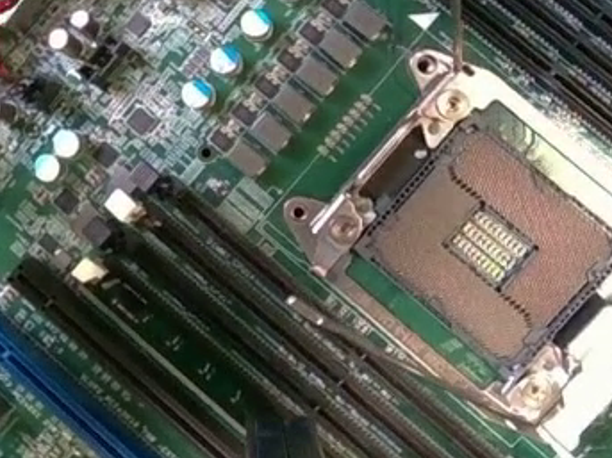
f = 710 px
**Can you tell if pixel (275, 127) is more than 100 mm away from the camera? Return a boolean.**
True

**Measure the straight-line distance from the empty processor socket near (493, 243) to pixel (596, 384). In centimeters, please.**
4.5

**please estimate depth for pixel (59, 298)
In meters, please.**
0.201

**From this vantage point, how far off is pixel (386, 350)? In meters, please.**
0.213

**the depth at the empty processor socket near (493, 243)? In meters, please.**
0.210

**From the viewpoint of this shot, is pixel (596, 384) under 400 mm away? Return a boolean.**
True

